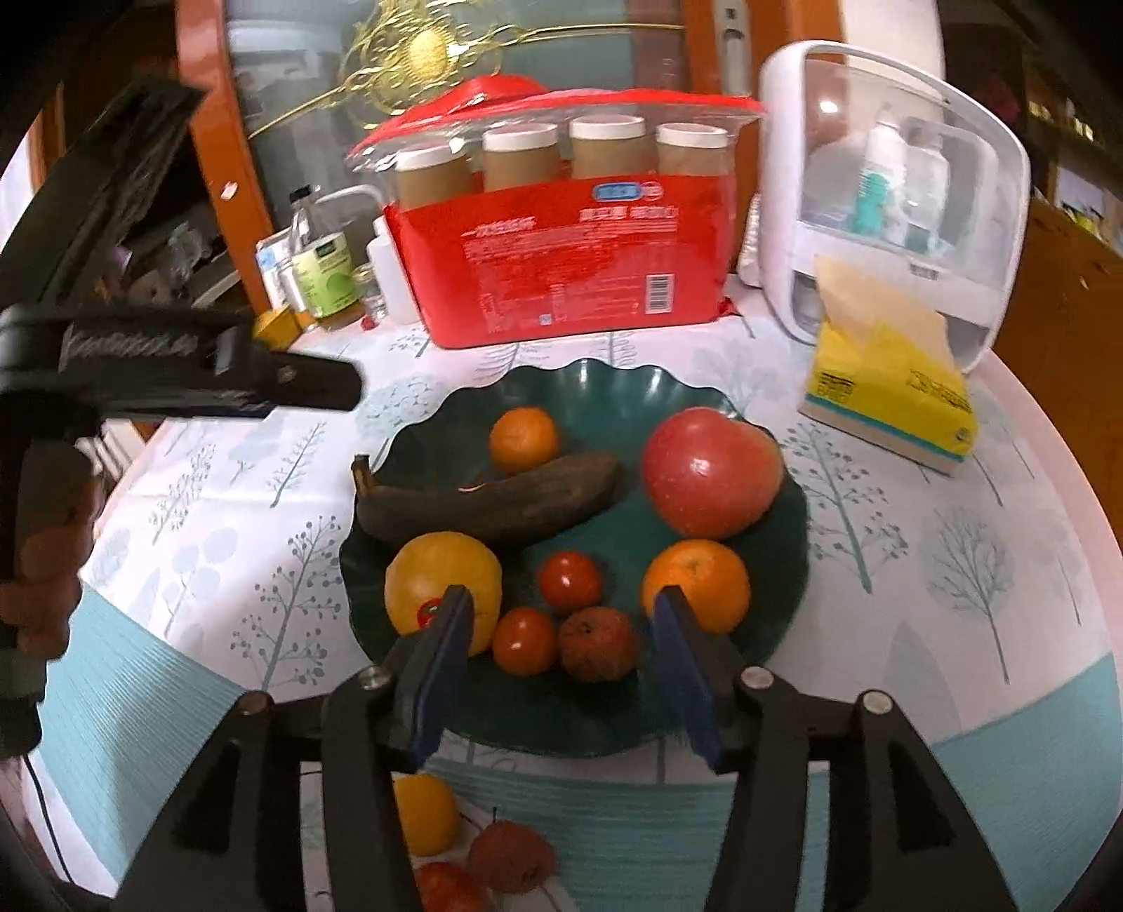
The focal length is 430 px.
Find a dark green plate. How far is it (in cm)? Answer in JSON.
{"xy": [604, 393], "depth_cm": 28.4}
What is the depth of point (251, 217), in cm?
43.0
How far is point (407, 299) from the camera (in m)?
0.425
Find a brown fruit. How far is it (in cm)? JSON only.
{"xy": [597, 644], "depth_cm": 15.6}
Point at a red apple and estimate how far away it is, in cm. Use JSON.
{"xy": [713, 470], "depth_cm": 17.2}
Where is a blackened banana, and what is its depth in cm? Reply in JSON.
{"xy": [492, 505], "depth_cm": 20.0}
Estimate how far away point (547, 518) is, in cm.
20.3
